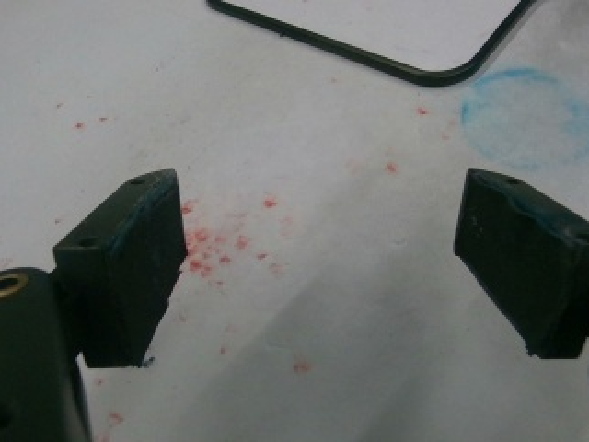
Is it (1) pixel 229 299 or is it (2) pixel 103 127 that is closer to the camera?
(1) pixel 229 299

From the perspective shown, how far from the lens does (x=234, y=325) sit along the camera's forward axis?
126 millimetres

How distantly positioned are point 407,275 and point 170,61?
0.159m

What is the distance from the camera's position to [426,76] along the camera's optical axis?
15.7 centimetres

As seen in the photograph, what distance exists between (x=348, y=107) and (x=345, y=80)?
0.016 m

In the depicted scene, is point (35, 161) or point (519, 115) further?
point (35, 161)

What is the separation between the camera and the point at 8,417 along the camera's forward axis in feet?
0.157

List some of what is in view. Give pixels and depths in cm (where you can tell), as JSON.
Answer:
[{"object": "blue ring", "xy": [531, 115]}, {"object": "whiteboard", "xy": [389, 28], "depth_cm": 17.6}]

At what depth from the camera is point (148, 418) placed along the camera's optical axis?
0.386 feet

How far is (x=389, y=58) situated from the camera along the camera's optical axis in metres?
0.166

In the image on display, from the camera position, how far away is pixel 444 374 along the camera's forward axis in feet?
0.352

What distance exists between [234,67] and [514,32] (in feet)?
0.403

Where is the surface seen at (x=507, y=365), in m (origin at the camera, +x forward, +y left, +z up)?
(0.105, -0.057, -0.039)

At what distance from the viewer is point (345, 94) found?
16.6 centimetres

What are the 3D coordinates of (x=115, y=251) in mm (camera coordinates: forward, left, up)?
(73, 33, -6)

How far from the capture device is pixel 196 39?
20.7 centimetres

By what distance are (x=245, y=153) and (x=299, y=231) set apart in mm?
43
